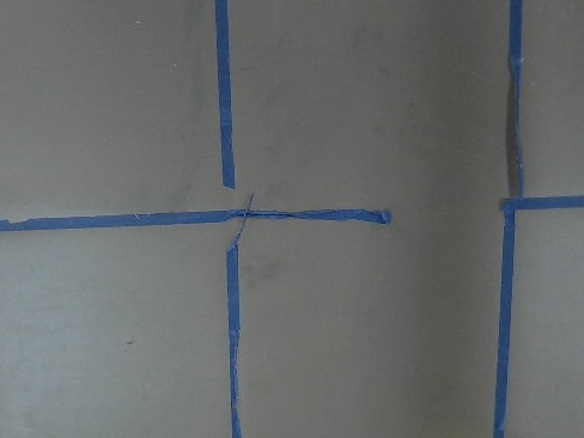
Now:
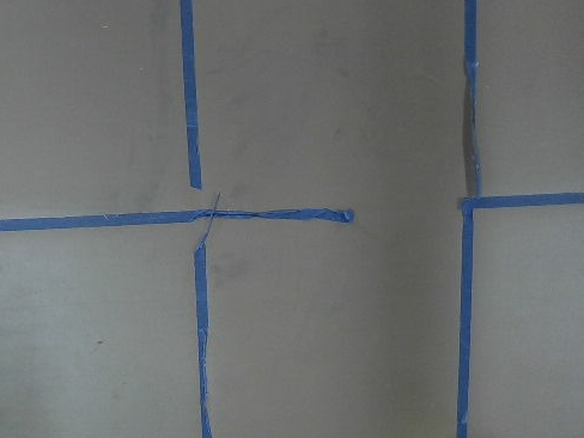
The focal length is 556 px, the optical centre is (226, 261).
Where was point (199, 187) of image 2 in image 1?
[232, 186]
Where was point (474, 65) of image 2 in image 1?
[519, 61]
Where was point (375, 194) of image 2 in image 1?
[413, 194]
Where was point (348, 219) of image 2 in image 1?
[386, 220]
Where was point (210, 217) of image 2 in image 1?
[243, 217]
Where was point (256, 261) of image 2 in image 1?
[290, 262]
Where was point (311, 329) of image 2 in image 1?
[345, 332]
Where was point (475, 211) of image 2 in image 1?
[518, 212]
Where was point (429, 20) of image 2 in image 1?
[472, 15]
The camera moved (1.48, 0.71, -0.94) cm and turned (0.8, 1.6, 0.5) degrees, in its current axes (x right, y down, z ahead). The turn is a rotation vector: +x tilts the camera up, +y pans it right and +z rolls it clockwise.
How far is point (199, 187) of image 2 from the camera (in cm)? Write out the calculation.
Same point in image 1: (232, 186)
Lens distortion: small
Without the rotation = (232, 186) rotated by (-0.8, -1.6, -0.5) degrees = (216, 194)
Shift in x = 216 - 199 = 17 px
Pixels from centre = 216 - 226 = -10 px
Depth = (focal length * move right - pixels from centre * move ahead) / shift = (556 * 1.48 - (-10) * (-0.94)) / 17 = (822.88 - 9.4) / 17 = 813.48 / 17 = 47.9 cm
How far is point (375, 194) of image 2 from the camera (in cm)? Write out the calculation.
Same point in image 1: (413, 194)
Lens distortion: small
Without the rotation = (413, 194) rotated by (-0.8, -1.6, -0.5) degrees = (395, 201)
Shift in x = 395 - 375 = 20 px
Pixels from centre = 395 - 226 = 169 px
Depth = (focal length * move right - pixels from centre * move ahead) / shift = (556 * 1.48 - 169 * (-0.94)) / 20 = (822.88 - (-158.86)) / 20 = 981.74 / 20 = 49.1 cm
